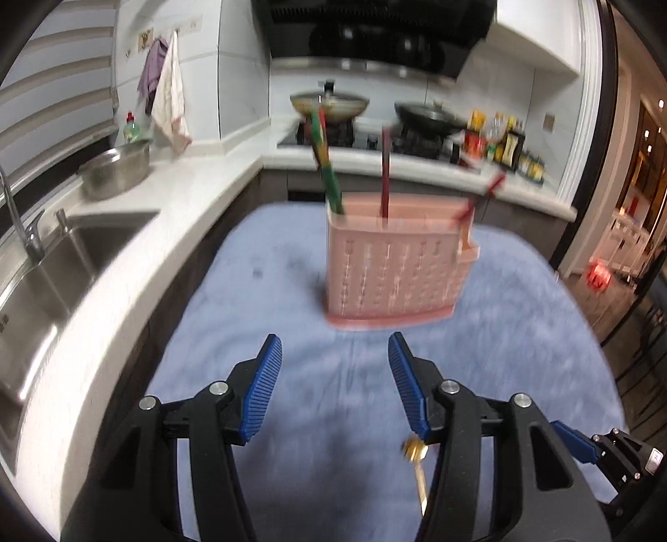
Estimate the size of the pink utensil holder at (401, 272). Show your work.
Actual span ≈ 16.5 cm
Edges: (401, 325), (403, 194)
Span in the image = √((403 − 401)² + (325 − 194)²) = 131 px
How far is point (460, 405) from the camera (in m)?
0.062
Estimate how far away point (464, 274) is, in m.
0.293
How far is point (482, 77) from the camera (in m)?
0.894
